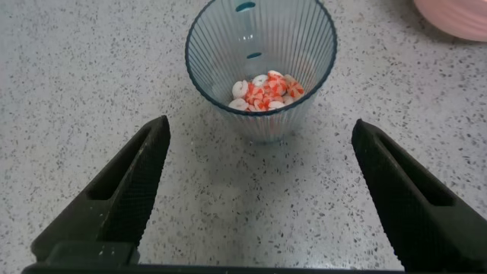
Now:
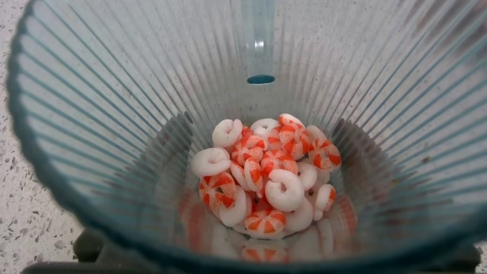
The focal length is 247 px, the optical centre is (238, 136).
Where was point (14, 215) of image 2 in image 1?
[124, 129]
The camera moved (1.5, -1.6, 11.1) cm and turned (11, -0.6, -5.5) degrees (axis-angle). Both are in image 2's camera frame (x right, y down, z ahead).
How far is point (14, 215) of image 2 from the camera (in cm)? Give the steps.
Match in image 1: (124, 129)
Lens distortion: small
With the camera's turn undone = (124, 129) rotated by (-11, 0.6, 5.5) degrees = (125, 166)
Parallax in x = 125 - 14 = 111 px
Pixels from centre = 125 - 238 = -113 px
Depth = (focal length · move right - pixels from centre · move ahead) / parallax = (247 · 1.5 - (-113) · 11.1) / 111 = (370.5 - (-1254.3)) / 111 = 1624.8 / 111 = 14.6 cm
